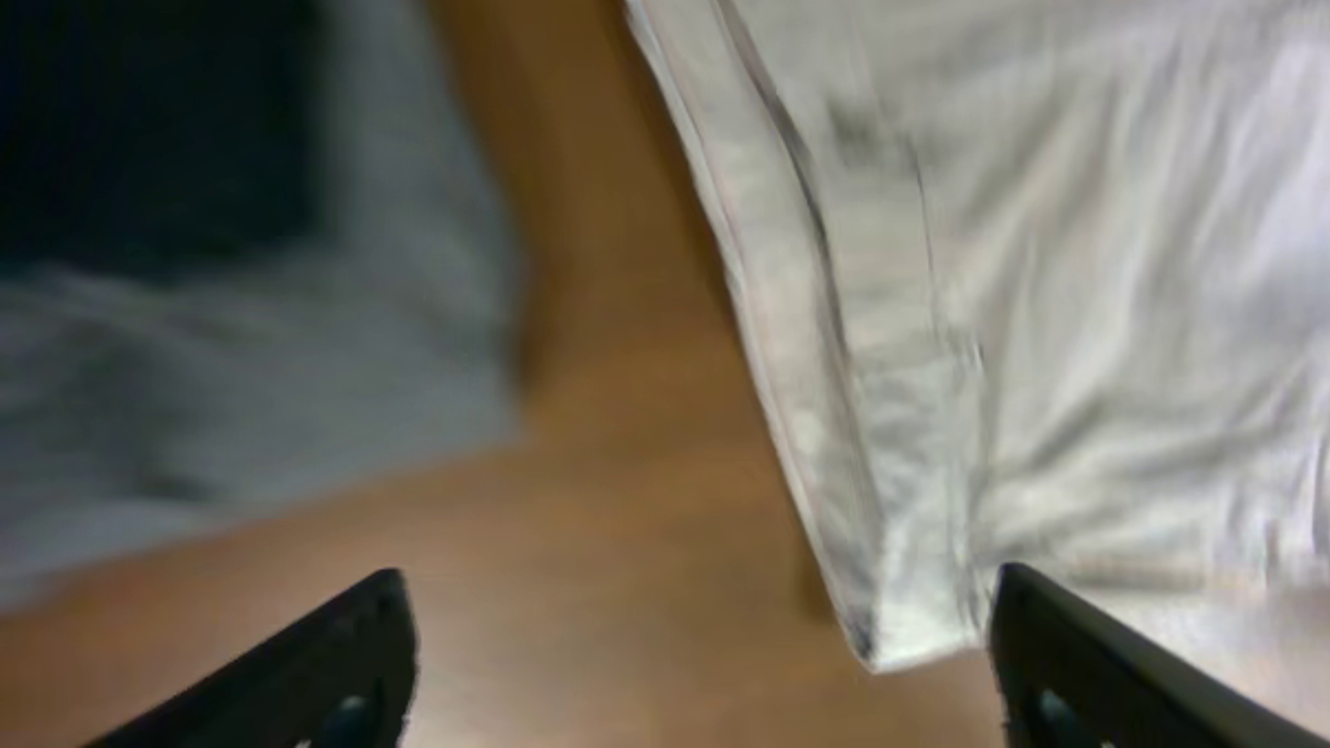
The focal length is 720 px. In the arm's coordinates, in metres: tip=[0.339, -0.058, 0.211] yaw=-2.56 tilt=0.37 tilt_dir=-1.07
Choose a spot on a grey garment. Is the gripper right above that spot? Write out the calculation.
Grey garment: at (212, 398)
Going straight down, the gripper lands at: (689, 386)
Error right in the picture ≈ -0.167 m
Error up in the picture ≈ 0.002 m
Picture right, in the arm's axes = (cos(yaw), sin(yaw)) = (cos(-2.56), sin(-2.56)) = (-0.836, -0.549)
Picture up, in the arm's axes = (-sin(yaw), cos(yaw)) = (0.549, -0.836)
Move = error right × picture right + error up × picture up = -0.167 × (-0.836, -0.549) + 0.002 × (0.549, -0.836) = (0.141, 0.090) m
Target = tip + move = (0.339, -0.058) + (0.141, 0.090) = (0.480, 0.032) m
Length of the move = √(0.141² + 0.090²) = 0.167 m
Lined up (within 0.02 m)? 0.167 ≥ 0.02, so no
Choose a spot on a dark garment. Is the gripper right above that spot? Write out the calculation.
Dark garment: at (159, 67)
Going straight down, the gripper lands at: (689, 386)
Error right in the picture ≈ -0.160 m
Error up in the picture ≈ 0.106 m
Picture right, in the arm's axes = (cos(yaw), sin(yaw)) = (cos(-2.56), sin(-2.56)) = (-0.836, -0.549)
Picture up, in the arm's axes = (-sin(yaw), cos(yaw)) = (0.549, -0.836)
Move = error right × picture right + error up × picture up = -0.160 × (-0.836, -0.549) + 0.106 × (0.549, -0.836) = (0.192, -0.001) m
Target = tip + move = (0.339, -0.058) + (0.192, -0.001) = (0.531, -0.059) m
Length of the move = √(0.192² + (-0.001)²) = 0.192 m
Lined up (within 0.02 m)? 0.192 ≥ 0.02, so no
